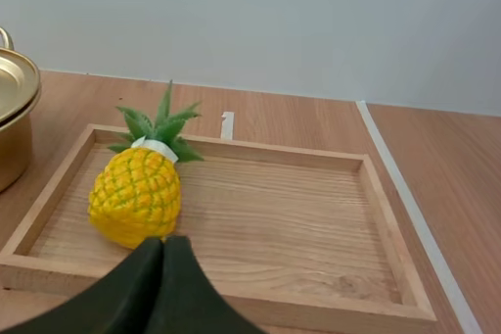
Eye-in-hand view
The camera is 22.0 cm above the work surface.
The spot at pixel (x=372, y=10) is 11.3 cm above the work surface.
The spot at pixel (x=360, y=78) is 3.1 cm above the work surface.
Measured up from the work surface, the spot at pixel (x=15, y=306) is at 0.0 cm.
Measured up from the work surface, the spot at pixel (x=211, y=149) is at 1.6 cm.
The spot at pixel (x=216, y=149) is 1.7 cm above the work surface.
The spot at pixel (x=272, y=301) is 2.4 cm above the work surface.
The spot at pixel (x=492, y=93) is 2.9 cm above the work surface.
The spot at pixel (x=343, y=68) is 4.1 cm above the work surface.
